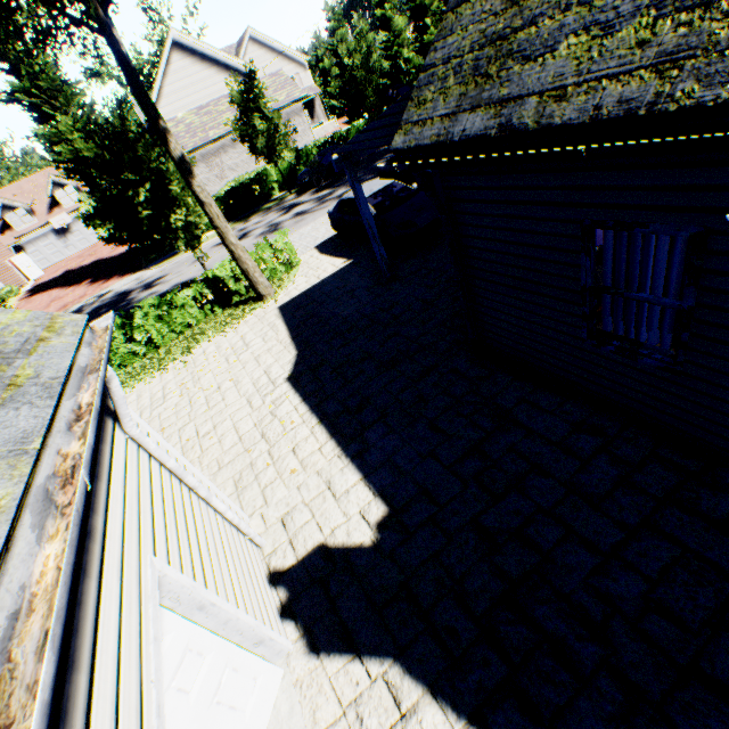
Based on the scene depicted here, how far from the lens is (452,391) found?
6.04 m

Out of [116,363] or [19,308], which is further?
[19,308]

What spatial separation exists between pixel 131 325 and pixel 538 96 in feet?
44.5

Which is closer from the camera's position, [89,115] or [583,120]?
[583,120]

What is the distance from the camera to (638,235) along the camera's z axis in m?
3.62

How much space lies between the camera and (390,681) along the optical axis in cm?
349

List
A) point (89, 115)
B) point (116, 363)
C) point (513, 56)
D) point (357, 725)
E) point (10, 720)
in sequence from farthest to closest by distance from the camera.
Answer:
point (89, 115) > point (116, 363) > point (513, 56) > point (357, 725) > point (10, 720)

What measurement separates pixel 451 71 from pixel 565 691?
20.8 ft

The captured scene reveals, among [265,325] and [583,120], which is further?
[265,325]

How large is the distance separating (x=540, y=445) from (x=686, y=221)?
9.46 ft

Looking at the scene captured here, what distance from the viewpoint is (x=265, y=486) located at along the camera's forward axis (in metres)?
5.95

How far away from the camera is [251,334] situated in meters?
10.7

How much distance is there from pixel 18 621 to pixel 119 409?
244 centimetres

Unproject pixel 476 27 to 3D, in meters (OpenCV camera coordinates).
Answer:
(1.26, -3.79, 4.11)

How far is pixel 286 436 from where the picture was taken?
22.0 ft

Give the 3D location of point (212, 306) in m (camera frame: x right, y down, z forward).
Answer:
(-5.65, -2.14, 13.55)

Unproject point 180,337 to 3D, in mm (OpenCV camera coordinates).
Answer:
(-6175, -898, 12234)

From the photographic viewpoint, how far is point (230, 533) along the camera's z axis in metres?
4.55

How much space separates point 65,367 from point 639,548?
17.8ft

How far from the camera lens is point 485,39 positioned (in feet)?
13.0

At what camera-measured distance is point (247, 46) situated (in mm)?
40219

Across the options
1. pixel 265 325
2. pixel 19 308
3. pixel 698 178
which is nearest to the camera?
pixel 698 178

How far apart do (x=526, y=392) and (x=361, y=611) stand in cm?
367
